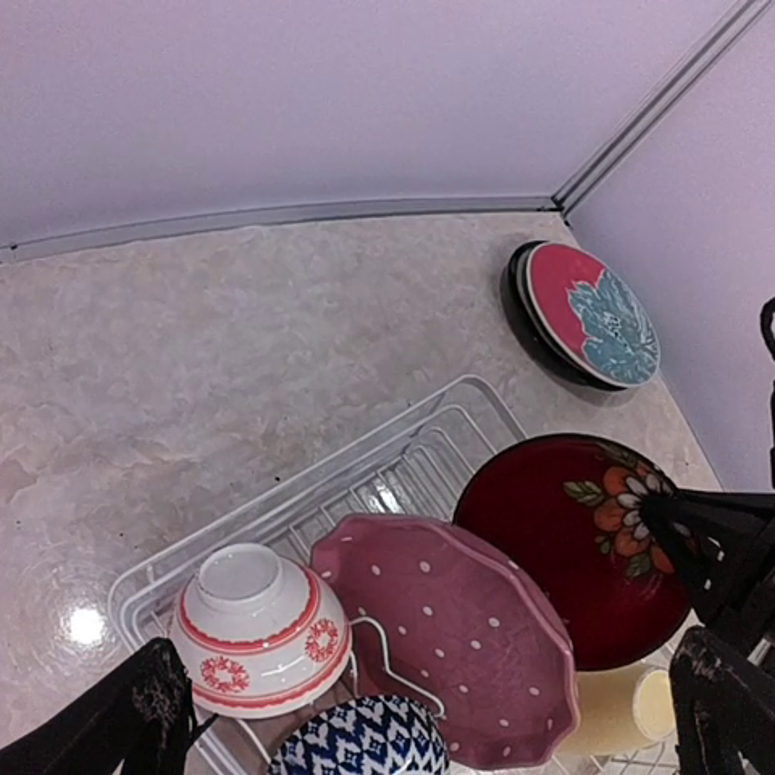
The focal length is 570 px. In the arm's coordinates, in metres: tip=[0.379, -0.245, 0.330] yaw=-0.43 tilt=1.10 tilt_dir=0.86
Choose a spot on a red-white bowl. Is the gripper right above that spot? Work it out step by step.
Red-white bowl: at (259, 625)
Spot straight below the gripper: (230, 690)
Error right in the picture ≈ 0.011 m
Error up in the picture ≈ 0.036 m
Picture right, in the arm's axes = (cos(yaw), sin(yaw)) = (cos(-0.43), sin(-0.43)) = (0.909, -0.417)
Picture up, in the arm's axes = (-sin(yaw), cos(yaw)) = (0.417, 0.909)
Move = error right · picture right + error up · picture up = 0.011 · (0.909, -0.417) + 0.036 · (0.417, 0.909) = (0.025, 0.028) m
New position = tip + move = (0.379, -0.245) + (0.025, 0.028) = (0.404, -0.217) m
Length of the move = √(0.025² + 0.028²) = 0.038 m
Lined up (within 0.02 m)? 0.038 ≥ 0.02, so no
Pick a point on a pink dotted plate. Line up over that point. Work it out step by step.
Pink dotted plate: at (477, 636)
Spot straight below the gripper: (230, 690)
Error right in the picture ≈ 0.121 m
Error up in the picture ≈ 0.034 m
Picture right, in the arm's axes = (cos(yaw), sin(yaw)) = (cos(-0.43), sin(-0.43)) = (0.909, -0.417)
Picture up, in the arm's axes = (-sin(yaw), cos(yaw)) = (0.417, 0.909)
Move = error right · picture right + error up · picture up = 0.121 · (0.909, -0.417) + 0.034 · (0.417, 0.909) = (0.124, -0.020) m
New position = tip + move = (0.379, -0.245) + (0.124, -0.020) = (0.503, -0.265) m
Length of the move = √(0.124² + (-0.020)²) = 0.126 m
Already lined up (within 0.02 m)? 0.126 ≥ 0.02, so no
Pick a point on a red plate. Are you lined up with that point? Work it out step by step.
Red plate: at (552, 501)
Spot straight below the gripper: (230, 690)
Error right in the picture ≈ 0.168 m
Error up in the picture ≈ 0.113 m
Picture right, in the arm's axes = (cos(yaw), sin(yaw)) = (cos(-0.43), sin(-0.43)) = (0.909, -0.417)
Picture up, in the arm's axes = (-sin(yaw), cos(yaw)) = (0.417, 0.909)
Move = error right · picture right + error up · picture up = 0.168 · (0.909, -0.417) + 0.113 · (0.417, 0.909) = (0.200, 0.033) m
New position = tip + move = (0.379, -0.245) + (0.200, 0.033) = (0.579, -0.212) m
Length of the move = √(0.200² + 0.033²) = 0.203 m
Lined up (within 0.02 m)? 0.203 ≥ 0.02, so no
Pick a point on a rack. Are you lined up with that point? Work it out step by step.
Rack: at (409, 467)
Spot straight below the gripper: (230, 690)
Error right in the picture ≈ 0.154 m
Error up in the picture ≈ 0.203 m
Picture right, in the arm's axes = (cos(yaw), sin(yaw)) = (cos(-0.43), sin(-0.43)) = (0.909, -0.417)
Picture up, in the arm's axes = (-sin(yaw), cos(yaw)) = (0.417, 0.909)
Move = error right · picture right + error up · picture up = 0.154 · (0.909, -0.417) + 0.203 · (0.417, 0.909) = (0.225, 0.120) m
New position = tip + move = (0.379, -0.245) + (0.225, 0.120) = (0.604, -0.125) m
Length of the move = √(0.225² + 0.120²) = 0.255 m
Lined up (within 0.02 m)? 0.255 ≥ 0.02, so no
